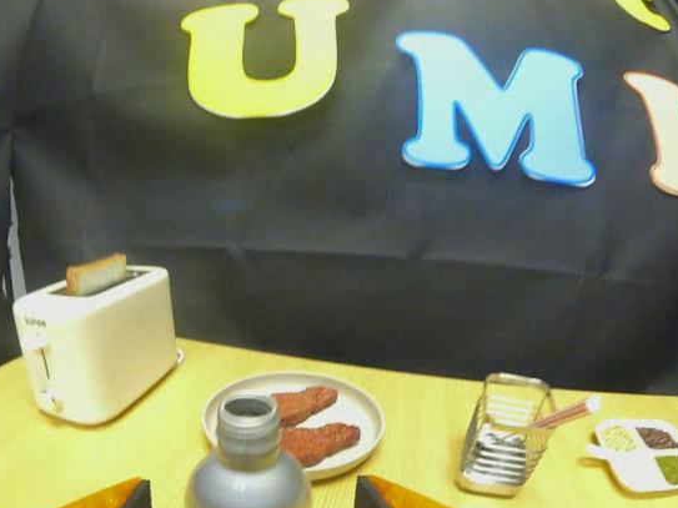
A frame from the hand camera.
- please estimate depth for the surface at (x=45, y=502)
- It's about 22.9 centimeters away.
- Does the camera see the surface at (x=235, y=315) from a shorter distance than the surface at (x=520, y=197)?
- no
- What's the length of the vector from the surface at (x=40, y=429) to the surface at (x=235, y=315)?
- Close to 45.1 centimeters.
- Need the closer of the surface at (x=296, y=257) and the surface at (x=40, y=429) to the camera.
- The surface at (x=40, y=429), it seems.
- If you stretched a string from the surface at (x=353, y=216) straight to the surface at (x=296, y=257), how long would it be?
- Close to 13.2 centimeters.
